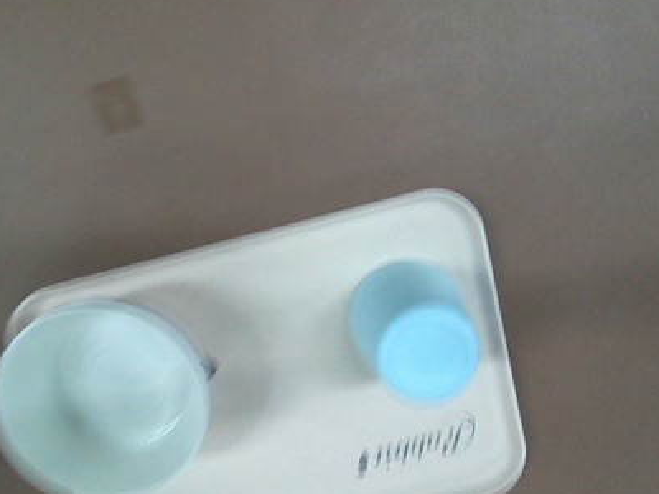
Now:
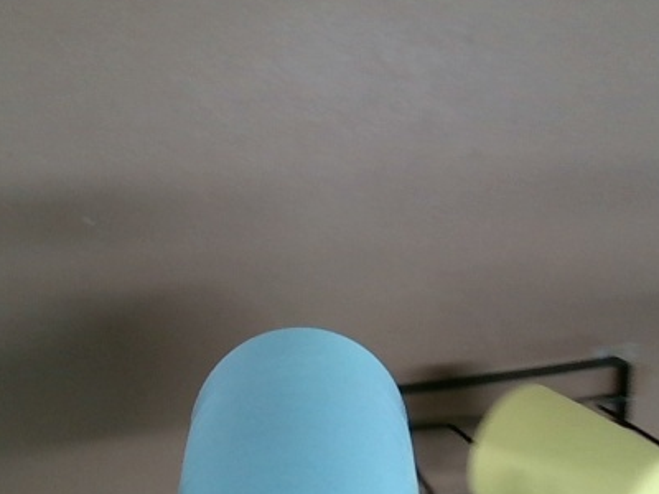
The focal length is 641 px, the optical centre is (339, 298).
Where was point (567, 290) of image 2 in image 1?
out of view
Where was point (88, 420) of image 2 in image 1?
[639, 293]
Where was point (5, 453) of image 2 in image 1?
[574, 326]
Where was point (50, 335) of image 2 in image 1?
[614, 218]
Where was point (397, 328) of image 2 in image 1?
out of view
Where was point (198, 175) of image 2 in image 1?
out of view
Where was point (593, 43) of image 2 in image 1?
out of view
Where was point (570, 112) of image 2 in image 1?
out of view
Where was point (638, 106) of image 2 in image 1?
out of view
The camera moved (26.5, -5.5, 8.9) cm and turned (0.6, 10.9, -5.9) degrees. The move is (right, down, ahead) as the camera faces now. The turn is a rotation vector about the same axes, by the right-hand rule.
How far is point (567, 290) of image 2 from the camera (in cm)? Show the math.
In image 1: out of view, so can't triangulate
Depth ≈ 42.9 cm
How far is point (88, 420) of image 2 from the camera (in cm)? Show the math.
In image 1: (639, 293)
Lens distortion: small
With the camera's turn undone = (639, 293) rotated by (-0.6, -10.9, 5.9) degrees = (500, 323)
Disparity in x = 500 - 88 = 412 px
Pixels from centre = 500 - 339 = 161 px
Depth = (focal length * move right - pixels from centre * move ahead) / disparity = (641 * 26.5 - 161 * 8.9) / 412 = (16986.5 - 1432.9) / 412 = 15553.6 / 412 = 37.8 cm
